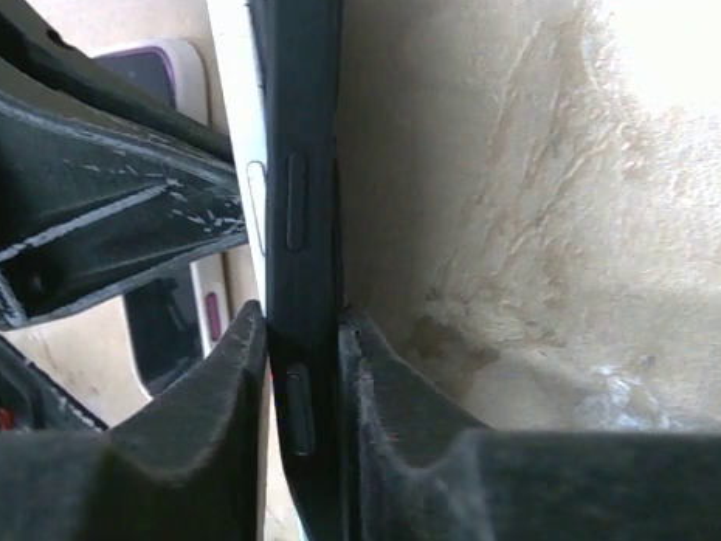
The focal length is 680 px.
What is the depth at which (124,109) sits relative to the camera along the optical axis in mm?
182

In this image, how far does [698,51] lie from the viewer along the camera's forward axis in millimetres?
118

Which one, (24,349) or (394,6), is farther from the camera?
(24,349)

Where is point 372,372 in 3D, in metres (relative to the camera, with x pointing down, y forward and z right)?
(0.015, 0.100, 0.002)

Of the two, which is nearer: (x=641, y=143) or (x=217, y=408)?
(x=217, y=408)

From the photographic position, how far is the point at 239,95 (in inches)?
5.14

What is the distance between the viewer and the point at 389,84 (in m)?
0.168

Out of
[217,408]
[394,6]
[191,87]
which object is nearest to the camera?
[217,408]

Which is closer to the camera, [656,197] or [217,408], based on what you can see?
[217,408]

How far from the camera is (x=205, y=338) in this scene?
24.2 centimetres

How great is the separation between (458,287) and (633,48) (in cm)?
6.8

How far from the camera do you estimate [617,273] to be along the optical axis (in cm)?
14.0

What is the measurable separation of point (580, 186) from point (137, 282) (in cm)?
11.8

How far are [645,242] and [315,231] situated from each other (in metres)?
0.064

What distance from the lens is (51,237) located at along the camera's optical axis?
176mm

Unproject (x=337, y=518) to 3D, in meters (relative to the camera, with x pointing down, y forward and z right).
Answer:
(0.048, 0.132, -0.005)

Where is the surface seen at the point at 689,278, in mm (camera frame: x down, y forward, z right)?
(1, 130, 61)

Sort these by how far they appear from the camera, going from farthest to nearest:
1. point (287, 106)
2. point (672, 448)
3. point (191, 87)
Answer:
1. point (191, 87)
2. point (287, 106)
3. point (672, 448)

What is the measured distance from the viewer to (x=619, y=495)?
3.4 cm

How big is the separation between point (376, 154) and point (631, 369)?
80 millimetres

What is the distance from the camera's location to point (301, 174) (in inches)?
4.77
